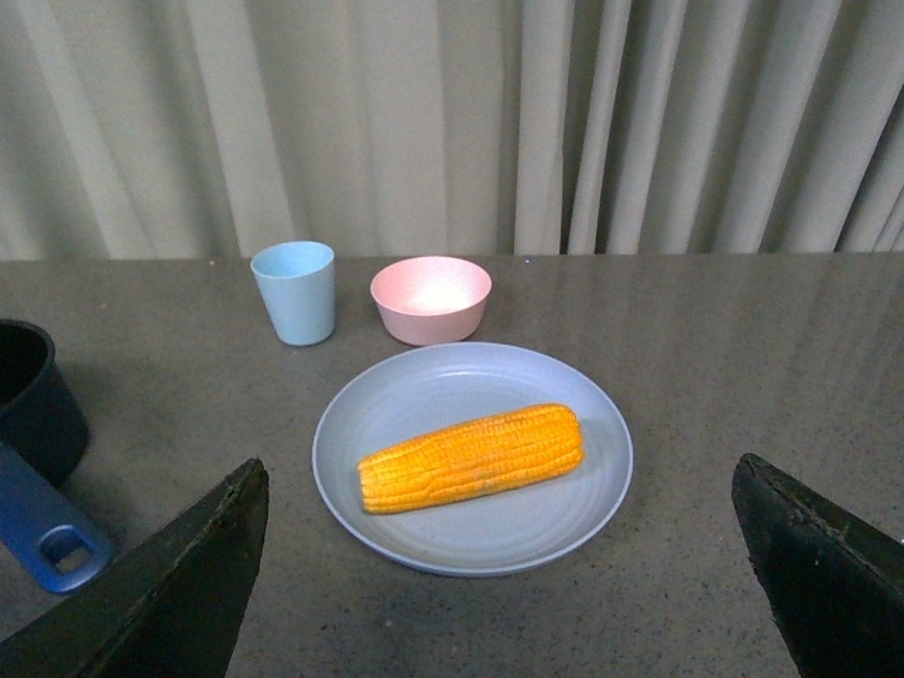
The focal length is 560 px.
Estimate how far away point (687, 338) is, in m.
0.559
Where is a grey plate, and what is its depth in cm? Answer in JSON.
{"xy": [466, 375], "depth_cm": 49.0}
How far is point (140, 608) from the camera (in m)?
0.065
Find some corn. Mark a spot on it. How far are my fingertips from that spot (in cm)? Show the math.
Where the fingertips would meet: pixel (496, 472), depth ≈ 10.0 cm
Corn: pixel (469, 455), depth ≈ 36.2 cm
Ahead = object depth - fingertip depth = 36.2 - 10.0 = 26.2 cm
Right of the fingertips ≈ 0.3 cm
Down from the fingertips ≈ 4.8 cm
Total distance = √(ahead² + right² + down²) = √(26.2² + 0.3² + 4.8²) = 26.6 cm
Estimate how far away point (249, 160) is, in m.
0.640
